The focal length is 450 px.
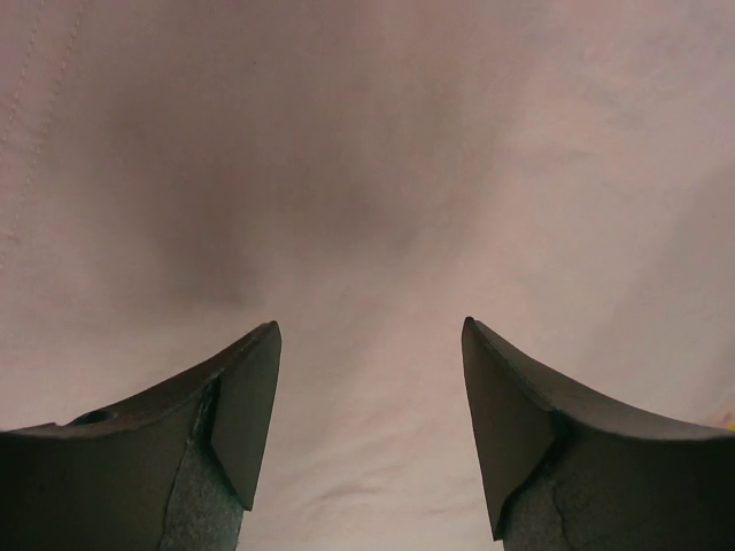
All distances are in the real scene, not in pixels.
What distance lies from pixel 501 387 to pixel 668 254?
22.6 cm

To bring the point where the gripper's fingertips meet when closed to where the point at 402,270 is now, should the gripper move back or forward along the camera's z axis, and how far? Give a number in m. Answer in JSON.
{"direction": "forward", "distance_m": 0.037}

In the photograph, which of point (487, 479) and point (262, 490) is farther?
point (262, 490)

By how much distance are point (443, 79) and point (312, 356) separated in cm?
11.8

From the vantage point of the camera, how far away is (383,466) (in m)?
0.251

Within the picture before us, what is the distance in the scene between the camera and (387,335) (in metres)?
0.202

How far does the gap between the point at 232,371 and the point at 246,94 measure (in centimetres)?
7.9

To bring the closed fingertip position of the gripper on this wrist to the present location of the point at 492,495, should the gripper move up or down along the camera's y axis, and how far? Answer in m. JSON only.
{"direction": "down", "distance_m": 0.036}

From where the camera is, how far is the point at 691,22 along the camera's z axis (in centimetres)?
18.7

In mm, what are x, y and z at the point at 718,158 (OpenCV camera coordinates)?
(188, -65, 243)

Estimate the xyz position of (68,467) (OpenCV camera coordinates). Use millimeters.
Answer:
(-33, 21, 48)

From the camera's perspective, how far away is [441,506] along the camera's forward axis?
0.305 meters

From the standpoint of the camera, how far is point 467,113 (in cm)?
16.3

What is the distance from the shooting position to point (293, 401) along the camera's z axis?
0.648 feet

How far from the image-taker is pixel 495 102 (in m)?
0.166

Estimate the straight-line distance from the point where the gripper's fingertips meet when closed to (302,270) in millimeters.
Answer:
37

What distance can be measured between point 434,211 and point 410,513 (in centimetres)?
21.3

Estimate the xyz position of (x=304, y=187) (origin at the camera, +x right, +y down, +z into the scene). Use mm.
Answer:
(-23, -30, 151)

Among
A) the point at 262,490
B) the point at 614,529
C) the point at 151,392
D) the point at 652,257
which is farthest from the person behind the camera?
the point at 652,257

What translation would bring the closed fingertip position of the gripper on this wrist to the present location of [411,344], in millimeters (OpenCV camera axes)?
(20, 13, 63)

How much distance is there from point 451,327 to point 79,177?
0.527 feet

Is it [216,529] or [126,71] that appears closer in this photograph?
[216,529]

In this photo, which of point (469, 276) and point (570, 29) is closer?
point (570, 29)

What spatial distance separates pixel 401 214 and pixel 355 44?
0.062 m

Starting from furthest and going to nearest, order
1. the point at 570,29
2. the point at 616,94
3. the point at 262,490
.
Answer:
the point at 262,490 → the point at 616,94 → the point at 570,29

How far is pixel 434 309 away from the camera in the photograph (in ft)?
0.677

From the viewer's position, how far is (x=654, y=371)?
1.127 feet
